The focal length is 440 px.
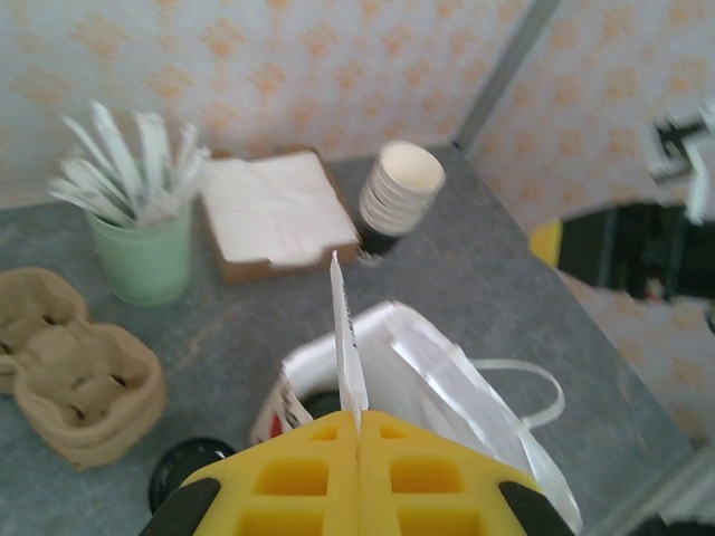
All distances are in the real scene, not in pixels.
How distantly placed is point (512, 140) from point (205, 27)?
63.1 centimetres

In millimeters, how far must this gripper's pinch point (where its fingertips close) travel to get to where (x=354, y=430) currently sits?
15

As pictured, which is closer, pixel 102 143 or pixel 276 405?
pixel 276 405

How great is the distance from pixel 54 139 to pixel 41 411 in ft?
1.245

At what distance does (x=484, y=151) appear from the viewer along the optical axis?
0.980m

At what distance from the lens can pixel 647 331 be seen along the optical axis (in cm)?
76.1

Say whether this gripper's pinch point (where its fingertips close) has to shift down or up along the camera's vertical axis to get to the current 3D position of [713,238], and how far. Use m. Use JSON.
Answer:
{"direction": "up", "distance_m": 0.054}

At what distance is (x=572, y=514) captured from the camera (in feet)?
0.985

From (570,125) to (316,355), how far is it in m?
0.714

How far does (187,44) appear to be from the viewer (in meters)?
0.559

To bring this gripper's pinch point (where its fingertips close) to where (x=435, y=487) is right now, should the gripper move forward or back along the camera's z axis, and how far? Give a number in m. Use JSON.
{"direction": "back", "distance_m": 0.022}

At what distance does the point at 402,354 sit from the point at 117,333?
0.936 feet

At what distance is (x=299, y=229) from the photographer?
2.158 ft

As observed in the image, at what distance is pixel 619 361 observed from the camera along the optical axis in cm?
74.7

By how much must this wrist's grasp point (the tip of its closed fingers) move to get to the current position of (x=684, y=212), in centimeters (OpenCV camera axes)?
(20.4, -7.0, 17.5)

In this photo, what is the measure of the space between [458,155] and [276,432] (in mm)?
778

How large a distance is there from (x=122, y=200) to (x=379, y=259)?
1.222 feet

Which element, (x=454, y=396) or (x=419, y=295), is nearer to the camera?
(x=454, y=396)

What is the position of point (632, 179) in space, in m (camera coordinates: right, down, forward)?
(0.468, -0.150, 0.726)

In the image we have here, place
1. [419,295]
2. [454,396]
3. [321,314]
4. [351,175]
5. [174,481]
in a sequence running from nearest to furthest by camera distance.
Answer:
[454,396] → [174,481] → [321,314] → [419,295] → [351,175]

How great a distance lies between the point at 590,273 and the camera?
0.297 meters

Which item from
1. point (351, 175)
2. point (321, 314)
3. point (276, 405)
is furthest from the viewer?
point (351, 175)

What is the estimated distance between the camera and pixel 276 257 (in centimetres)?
61.7

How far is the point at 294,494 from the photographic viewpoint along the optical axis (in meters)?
0.072

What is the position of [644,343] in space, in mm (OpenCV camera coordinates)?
(518, 132, 772)

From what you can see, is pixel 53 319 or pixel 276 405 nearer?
pixel 276 405

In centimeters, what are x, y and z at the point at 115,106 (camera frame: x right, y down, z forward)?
(-31.4, -21.6, 57.9)
